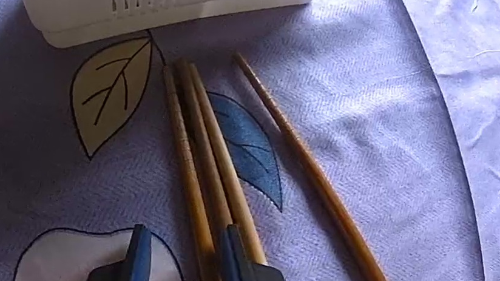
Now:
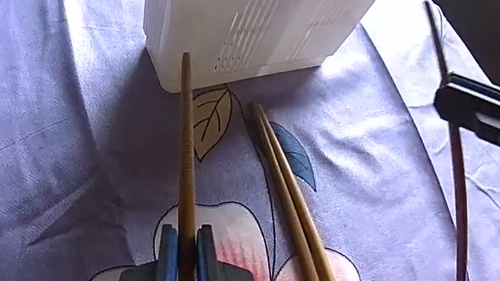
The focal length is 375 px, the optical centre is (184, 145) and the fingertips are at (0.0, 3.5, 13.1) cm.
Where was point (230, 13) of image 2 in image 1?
out of view
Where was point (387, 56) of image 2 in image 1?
out of view
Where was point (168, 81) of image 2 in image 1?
[47, 28]
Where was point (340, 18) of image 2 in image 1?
out of view
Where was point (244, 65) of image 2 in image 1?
out of view
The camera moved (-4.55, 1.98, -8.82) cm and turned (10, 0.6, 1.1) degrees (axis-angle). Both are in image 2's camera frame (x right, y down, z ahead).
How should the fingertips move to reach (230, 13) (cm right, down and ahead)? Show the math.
Match in image 1: out of view, so can't triangulate
Estimated depth ≈ 17.4 cm
Right of the camera ≈ 2.3 cm
Down from the camera ≈ -6.5 cm
From the fingertips = (right, down, depth) - fingertips = (2.3, -6.5, 17.4) - (0.0, 3.5, 13.1) = (2.3, -10.0, 4.3) cm
Between the fingers? no
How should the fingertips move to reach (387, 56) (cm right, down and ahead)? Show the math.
Match in image 1: out of view, so can't triangulate
Estimated depth ≈ 28.9 cm
Right of the camera ≈ 18.0 cm
Down from the camera ≈ -7.9 cm
From the fingertips = (right, down, depth) - fingertips = (18.0, -7.9, 28.9) - (0.0, 3.5, 13.1) = (18.0, -11.4, 15.8) cm
Between the fingers? no
